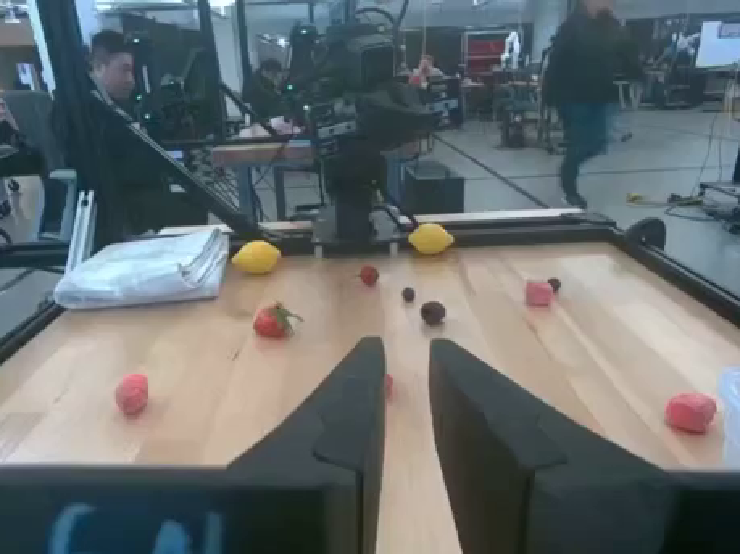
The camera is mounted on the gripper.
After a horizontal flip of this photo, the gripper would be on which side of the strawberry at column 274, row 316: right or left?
left
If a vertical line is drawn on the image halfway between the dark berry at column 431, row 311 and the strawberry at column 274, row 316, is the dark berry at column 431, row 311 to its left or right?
right
